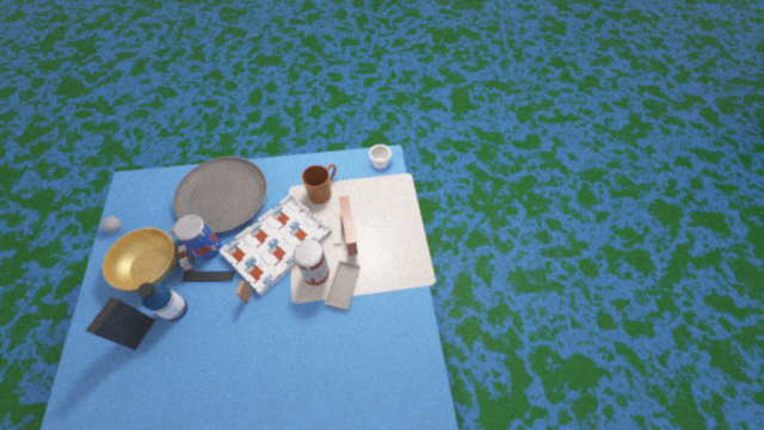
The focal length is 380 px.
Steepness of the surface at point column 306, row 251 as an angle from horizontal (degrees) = 0
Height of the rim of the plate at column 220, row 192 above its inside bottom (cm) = 2.3
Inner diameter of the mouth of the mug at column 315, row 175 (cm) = 6.7
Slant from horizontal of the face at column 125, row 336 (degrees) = 90
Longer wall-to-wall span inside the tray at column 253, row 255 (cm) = 22.0
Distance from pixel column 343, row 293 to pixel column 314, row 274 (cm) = 9.4
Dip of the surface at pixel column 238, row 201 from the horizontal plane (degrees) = 0
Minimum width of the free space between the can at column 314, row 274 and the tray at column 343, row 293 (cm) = 1.3
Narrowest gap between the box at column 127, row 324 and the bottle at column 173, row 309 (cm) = 1.8
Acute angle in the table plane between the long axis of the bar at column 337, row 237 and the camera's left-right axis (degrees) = 87
